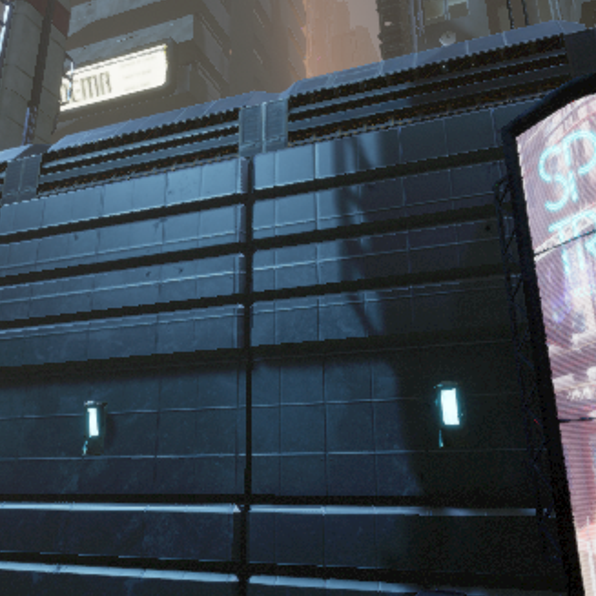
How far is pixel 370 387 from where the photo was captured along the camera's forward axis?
29.5ft

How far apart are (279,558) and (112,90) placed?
2576cm

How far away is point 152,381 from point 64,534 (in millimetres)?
2813

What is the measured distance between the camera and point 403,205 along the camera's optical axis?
9.30 meters

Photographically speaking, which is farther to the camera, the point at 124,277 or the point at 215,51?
the point at 215,51

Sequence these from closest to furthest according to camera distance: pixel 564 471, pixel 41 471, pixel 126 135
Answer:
pixel 564 471, pixel 41 471, pixel 126 135

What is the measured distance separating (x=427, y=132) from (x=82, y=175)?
296 inches

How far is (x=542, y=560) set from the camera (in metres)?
7.45

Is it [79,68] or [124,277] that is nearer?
[124,277]

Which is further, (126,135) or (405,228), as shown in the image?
(126,135)

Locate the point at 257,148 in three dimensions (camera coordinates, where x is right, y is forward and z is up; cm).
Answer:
(-77, 1110, 291)

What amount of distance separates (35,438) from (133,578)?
3301 mm

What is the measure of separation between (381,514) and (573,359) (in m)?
3.41

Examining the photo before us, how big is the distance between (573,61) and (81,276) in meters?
9.62

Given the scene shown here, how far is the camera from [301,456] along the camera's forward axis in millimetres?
9117

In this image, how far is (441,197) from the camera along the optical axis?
9100 mm

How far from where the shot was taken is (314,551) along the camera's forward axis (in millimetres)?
8511

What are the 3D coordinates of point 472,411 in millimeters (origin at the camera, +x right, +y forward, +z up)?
(2490, 8401, -1585)

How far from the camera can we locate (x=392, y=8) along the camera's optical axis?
995 inches

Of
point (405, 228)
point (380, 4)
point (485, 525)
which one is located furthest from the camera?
point (380, 4)

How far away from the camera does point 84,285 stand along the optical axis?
441 inches

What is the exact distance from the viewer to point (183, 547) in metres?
9.22

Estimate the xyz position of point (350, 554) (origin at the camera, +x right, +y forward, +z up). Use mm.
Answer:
(733, 8325, -3533)
